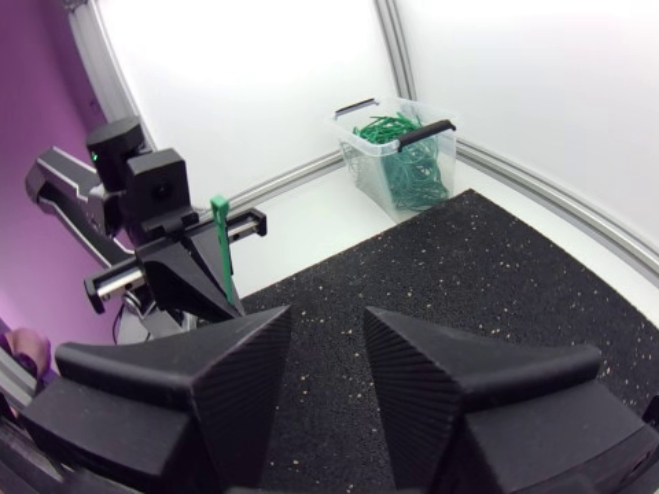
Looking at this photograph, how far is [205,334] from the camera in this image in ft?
0.207

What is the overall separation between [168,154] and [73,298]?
1.767 metres

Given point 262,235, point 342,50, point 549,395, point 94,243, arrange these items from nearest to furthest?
1. point 549,395
2. point 262,235
3. point 94,243
4. point 342,50

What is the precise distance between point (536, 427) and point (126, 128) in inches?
11.39

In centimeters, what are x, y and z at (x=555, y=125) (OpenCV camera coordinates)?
(41.0, -21.4, 42.4)

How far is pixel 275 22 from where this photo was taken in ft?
2.031

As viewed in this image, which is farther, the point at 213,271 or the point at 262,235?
the point at 262,235

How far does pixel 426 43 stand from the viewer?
25.30 inches

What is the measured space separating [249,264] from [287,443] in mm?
387

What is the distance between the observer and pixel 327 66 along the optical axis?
0.725m

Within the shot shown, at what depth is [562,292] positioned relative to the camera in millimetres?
343

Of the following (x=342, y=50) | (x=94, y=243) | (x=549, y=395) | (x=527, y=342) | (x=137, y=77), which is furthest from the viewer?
(x=342, y=50)

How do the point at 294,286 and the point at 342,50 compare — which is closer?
the point at 294,286

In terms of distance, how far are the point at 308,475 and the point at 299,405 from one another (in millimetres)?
95

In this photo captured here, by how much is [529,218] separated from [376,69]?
0.577m

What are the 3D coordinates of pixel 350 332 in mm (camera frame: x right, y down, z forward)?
(29, 119, 419)

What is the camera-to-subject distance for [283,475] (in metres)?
0.285

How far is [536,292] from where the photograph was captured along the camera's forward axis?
361 mm

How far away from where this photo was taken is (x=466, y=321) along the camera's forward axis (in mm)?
373

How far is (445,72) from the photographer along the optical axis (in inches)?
25.26

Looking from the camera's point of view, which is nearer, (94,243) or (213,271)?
(213,271)

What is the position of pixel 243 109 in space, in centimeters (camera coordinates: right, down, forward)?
(-22.0, -35.0, 72.0)

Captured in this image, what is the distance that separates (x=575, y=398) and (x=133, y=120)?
0.307 meters
